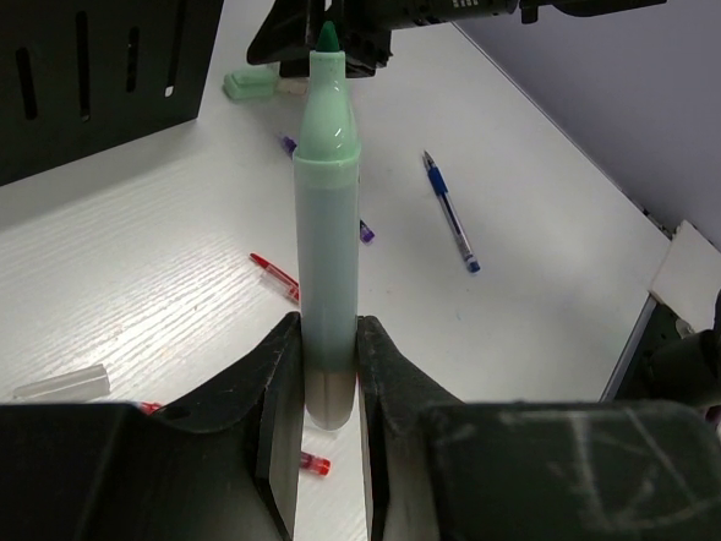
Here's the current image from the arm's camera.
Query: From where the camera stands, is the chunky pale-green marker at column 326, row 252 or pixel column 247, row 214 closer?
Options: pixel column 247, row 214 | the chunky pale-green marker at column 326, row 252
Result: the chunky pale-green marker at column 326, row 252
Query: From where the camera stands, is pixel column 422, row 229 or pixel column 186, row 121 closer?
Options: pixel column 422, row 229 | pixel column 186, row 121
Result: pixel column 186, row 121
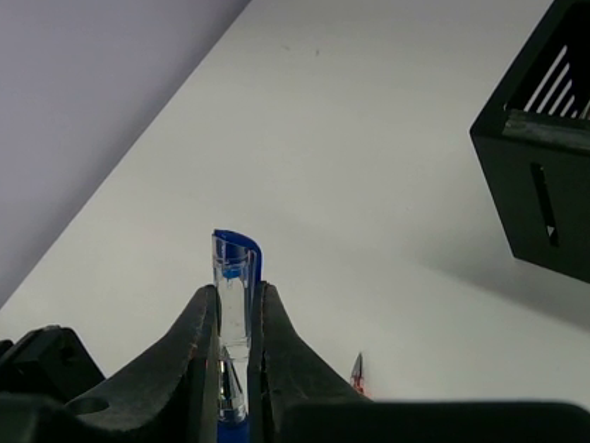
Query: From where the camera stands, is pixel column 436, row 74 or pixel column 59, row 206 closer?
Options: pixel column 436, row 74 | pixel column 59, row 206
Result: pixel column 436, row 74
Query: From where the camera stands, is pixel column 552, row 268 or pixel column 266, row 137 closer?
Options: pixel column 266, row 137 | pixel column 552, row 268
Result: pixel column 552, row 268
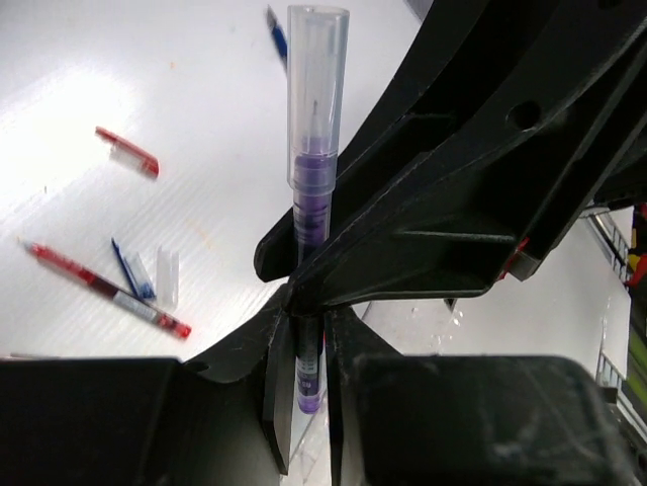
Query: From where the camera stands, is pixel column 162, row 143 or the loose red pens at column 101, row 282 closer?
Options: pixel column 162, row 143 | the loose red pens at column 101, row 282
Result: the loose red pens at column 101, row 282
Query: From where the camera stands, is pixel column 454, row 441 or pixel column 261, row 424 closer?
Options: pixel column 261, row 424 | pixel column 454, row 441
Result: pixel column 454, row 441
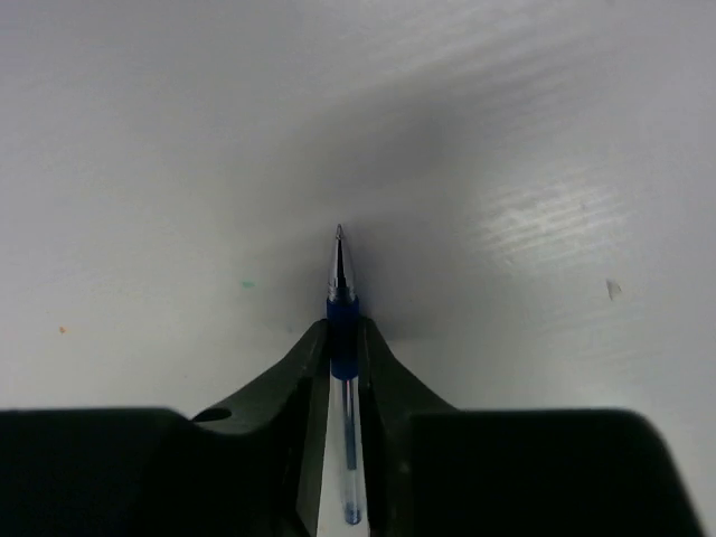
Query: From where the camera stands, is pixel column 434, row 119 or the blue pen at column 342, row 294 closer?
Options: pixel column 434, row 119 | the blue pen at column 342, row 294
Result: pixel column 434, row 119
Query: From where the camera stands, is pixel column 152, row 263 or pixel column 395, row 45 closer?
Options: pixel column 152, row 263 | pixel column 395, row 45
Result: pixel column 395, row 45
